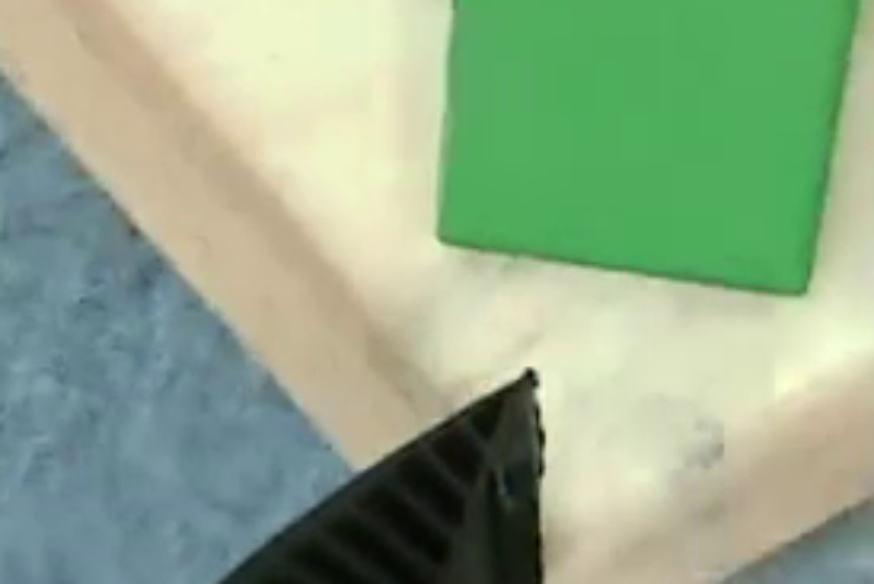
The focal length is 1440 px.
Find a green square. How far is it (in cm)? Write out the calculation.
Location: (652, 74)
Endpoints: (447, 50), (835, 109)
Size in pixels = √((835 − 447)² + (109 − 50)²) = 392 px
True size ≈ 3.5 cm
Depth = focal length × true size ÷ size in pixels = 1440 × 3.5 ÷ 392 = 12.9 cm
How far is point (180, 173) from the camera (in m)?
0.136
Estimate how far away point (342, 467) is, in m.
0.158
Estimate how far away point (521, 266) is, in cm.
14.5
